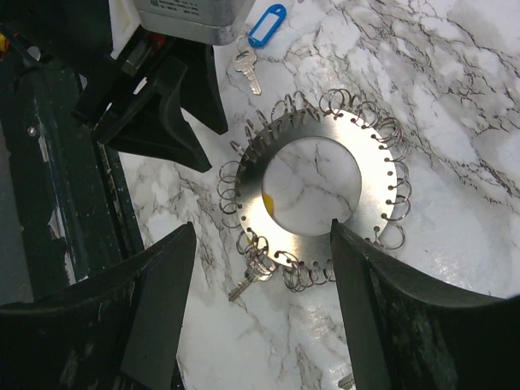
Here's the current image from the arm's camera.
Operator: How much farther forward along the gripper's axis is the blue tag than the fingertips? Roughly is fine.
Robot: ~26 cm
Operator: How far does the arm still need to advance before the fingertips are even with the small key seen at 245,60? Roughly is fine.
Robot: ~23 cm
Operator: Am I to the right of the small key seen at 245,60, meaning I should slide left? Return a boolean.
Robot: true
